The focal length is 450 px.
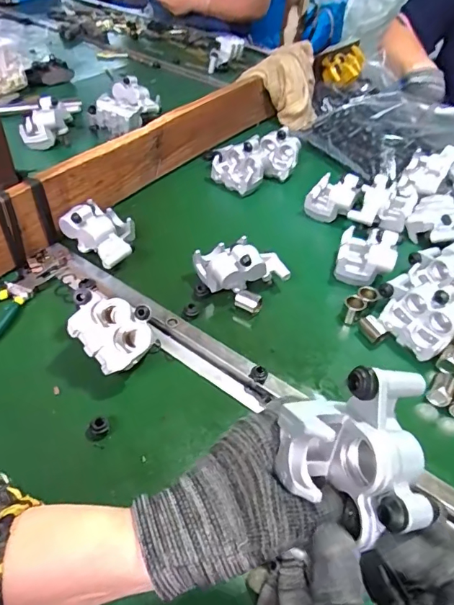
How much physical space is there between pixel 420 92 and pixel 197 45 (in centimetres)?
66.1

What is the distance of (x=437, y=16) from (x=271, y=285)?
2.681 feet

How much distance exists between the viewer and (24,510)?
25.0cm

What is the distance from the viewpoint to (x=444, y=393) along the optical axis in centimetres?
47.2

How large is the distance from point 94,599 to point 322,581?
12.2 centimetres

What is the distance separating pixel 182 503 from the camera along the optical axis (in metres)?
0.23

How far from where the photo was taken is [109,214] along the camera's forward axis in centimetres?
59.4

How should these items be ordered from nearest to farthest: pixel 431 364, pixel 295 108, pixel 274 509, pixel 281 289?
1. pixel 274 509
2. pixel 431 364
3. pixel 281 289
4. pixel 295 108

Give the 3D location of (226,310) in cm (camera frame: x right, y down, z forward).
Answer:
(0.0, 0.9, 56.0)

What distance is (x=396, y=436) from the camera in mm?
246

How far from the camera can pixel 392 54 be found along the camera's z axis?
40.86 inches

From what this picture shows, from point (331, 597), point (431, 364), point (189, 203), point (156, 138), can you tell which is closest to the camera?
point (331, 597)

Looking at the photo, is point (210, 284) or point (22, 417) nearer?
point (22, 417)

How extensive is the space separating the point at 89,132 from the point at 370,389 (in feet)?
2.50

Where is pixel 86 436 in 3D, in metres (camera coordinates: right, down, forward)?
(-0.132, 0.126, 0.427)

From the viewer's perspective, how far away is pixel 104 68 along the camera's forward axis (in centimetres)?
106.7

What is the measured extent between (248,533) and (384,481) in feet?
0.24

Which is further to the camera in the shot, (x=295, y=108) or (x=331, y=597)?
(x=295, y=108)

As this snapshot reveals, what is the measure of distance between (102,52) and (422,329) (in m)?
1.05

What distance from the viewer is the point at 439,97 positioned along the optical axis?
87.1cm

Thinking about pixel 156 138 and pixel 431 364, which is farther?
pixel 156 138

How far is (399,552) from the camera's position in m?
0.22

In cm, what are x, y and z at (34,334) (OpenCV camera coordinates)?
(-21.0, 3.5, 49.6)
